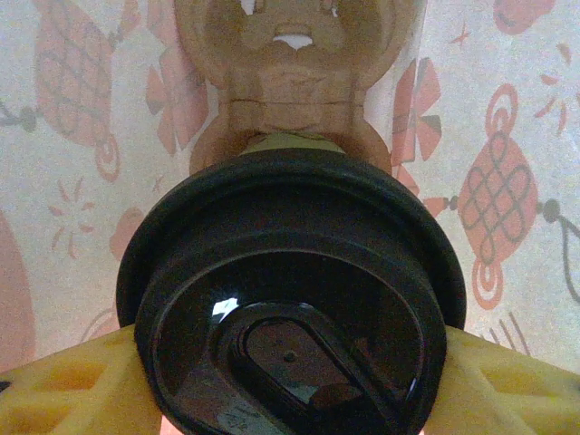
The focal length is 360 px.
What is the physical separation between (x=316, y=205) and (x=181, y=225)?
0.033 meters

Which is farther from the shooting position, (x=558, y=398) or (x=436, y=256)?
(x=436, y=256)

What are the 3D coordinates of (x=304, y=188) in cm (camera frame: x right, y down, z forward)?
(0.4, -0.7, 8.2)

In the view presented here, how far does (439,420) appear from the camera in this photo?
0.082m

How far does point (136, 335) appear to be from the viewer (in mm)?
77

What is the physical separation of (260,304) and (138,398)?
3.5 centimetres

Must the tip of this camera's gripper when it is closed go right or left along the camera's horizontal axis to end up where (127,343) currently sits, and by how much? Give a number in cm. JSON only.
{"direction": "left", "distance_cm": 3.8}

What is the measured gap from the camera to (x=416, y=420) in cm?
8.3

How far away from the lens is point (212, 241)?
7.0 cm

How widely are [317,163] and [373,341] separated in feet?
0.135

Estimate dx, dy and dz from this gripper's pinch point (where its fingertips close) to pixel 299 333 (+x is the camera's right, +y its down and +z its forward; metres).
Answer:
(0.001, -0.008, -0.016)

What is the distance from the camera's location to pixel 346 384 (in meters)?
0.082

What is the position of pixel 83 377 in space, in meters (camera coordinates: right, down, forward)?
(-0.041, 0.032, 0.071)

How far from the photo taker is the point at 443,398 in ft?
0.261

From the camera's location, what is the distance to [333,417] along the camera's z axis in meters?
0.086

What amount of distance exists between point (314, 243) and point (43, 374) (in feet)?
0.194

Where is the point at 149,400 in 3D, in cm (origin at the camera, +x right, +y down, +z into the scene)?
(-3.3, 4.3, 8.4)

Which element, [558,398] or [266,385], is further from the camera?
[266,385]

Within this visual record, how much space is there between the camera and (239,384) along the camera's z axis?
81 mm

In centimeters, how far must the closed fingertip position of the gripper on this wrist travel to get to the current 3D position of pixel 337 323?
2.2

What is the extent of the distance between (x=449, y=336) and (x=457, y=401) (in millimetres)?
14

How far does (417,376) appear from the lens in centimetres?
7.9

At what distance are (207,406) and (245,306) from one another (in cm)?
3.0
